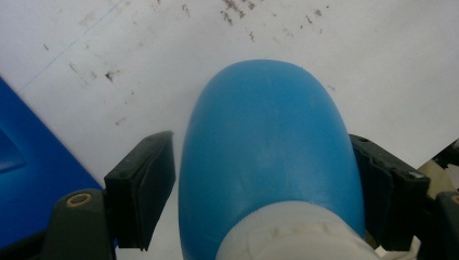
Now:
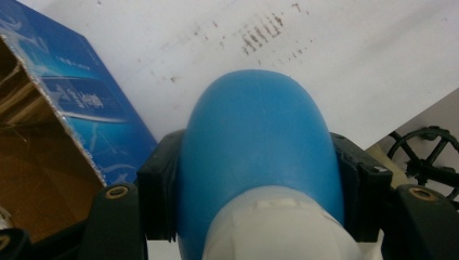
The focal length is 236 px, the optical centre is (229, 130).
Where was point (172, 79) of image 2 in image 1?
[108, 75]
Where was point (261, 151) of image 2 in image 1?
moved
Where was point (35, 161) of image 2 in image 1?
out of view
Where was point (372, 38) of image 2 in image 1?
out of view
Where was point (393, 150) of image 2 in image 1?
hidden
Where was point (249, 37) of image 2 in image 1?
out of view
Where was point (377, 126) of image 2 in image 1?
[442, 126]
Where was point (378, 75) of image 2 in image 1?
[446, 43]
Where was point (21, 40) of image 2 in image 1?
out of view
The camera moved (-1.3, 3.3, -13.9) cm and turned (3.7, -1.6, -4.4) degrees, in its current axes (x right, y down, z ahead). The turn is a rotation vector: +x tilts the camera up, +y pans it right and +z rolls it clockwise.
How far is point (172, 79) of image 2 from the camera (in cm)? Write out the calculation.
Match in image 1: (108, 75)
Lens distortion: small
With the camera's turn undone = (108, 75) rotated by (-3.7, 1.6, 4.4) degrees = (122, 83)
Parallax in x = 122 - 172 = -50 px
Pixels from centre = 122 - 229 = -107 px
Depth = (focal length * move right - pixels from centre * move ahead) / parallax = (236 * (-1.3) - (-107) * (-13.9)) / (-50) = (-306.8 - 1487.3) / (-50) = -1794.1 / (-50) = 35.9 cm
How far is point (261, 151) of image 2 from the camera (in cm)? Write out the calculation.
Match in image 1: it moved, so can't triangulate
Depth by eye ≈ 7.6 cm
